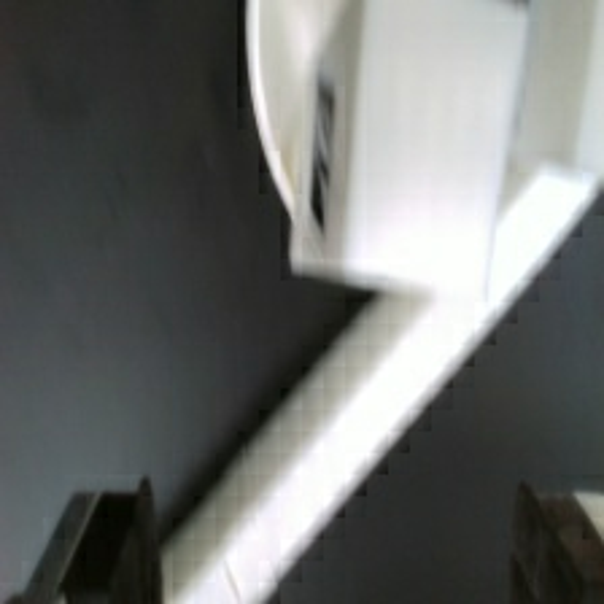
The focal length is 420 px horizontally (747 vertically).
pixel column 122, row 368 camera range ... 7.4 inches.
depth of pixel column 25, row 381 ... 7.1 inches.
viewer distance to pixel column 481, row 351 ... 8.6 inches.
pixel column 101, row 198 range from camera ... 6.9 inches.
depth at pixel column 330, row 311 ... 7.9 inches.
